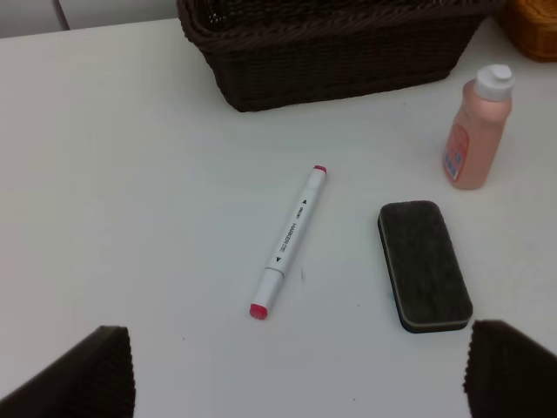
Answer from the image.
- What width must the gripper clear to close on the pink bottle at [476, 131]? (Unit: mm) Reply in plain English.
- To grasp the pink bottle at [476, 131], the gripper must open about 40 mm.
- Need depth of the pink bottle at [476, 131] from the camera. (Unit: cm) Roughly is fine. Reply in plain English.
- The depth of the pink bottle at [476, 131] is 43 cm.
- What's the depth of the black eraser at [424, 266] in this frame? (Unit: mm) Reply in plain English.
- The depth of the black eraser at [424, 266] is 423 mm.
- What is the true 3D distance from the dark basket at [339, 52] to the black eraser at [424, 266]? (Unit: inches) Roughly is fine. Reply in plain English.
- Going straight from the dark basket at [339, 52] to the black eraser at [424, 266] covers 9 in.
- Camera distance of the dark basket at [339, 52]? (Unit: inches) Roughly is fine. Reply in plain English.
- The dark basket at [339, 52] lies at roughly 20 in from the camera.
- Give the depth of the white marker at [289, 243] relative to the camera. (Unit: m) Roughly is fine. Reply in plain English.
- The white marker at [289, 243] sits 0.45 m from the camera.
